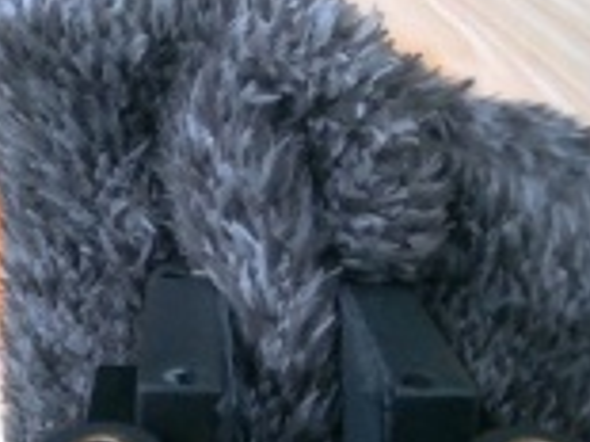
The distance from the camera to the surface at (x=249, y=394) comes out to eight centimetres.
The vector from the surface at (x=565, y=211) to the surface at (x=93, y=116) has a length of five centimetres.
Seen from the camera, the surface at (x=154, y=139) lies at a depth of nine centimetres.
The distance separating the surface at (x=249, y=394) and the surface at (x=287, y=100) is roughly three centimetres.
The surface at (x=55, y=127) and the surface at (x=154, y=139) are one centimetre apart.
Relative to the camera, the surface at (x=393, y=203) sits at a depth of eight centimetres.
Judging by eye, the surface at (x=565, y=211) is nine centimetres from the camera.
